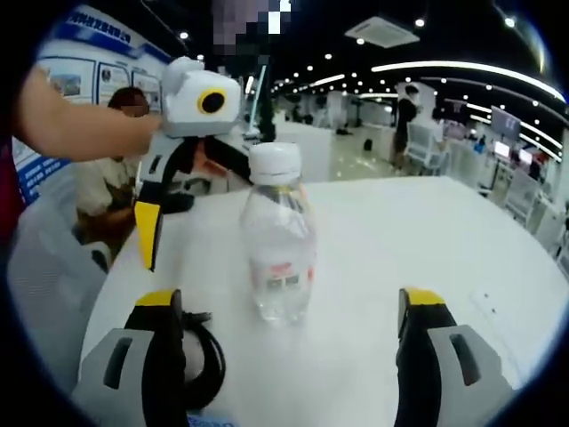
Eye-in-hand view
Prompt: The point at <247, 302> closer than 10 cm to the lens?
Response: no

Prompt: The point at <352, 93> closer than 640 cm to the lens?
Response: yes

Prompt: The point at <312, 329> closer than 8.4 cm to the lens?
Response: no

